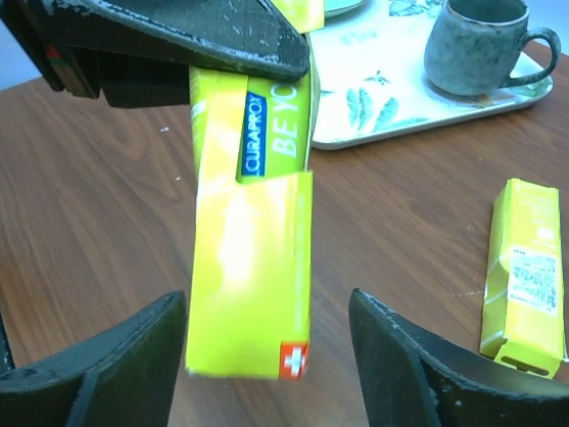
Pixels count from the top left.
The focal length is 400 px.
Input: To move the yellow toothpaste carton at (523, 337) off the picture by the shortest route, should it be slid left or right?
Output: Right
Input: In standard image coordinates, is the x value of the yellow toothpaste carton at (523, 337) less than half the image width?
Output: No
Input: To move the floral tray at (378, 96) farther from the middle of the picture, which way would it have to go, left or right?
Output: Right
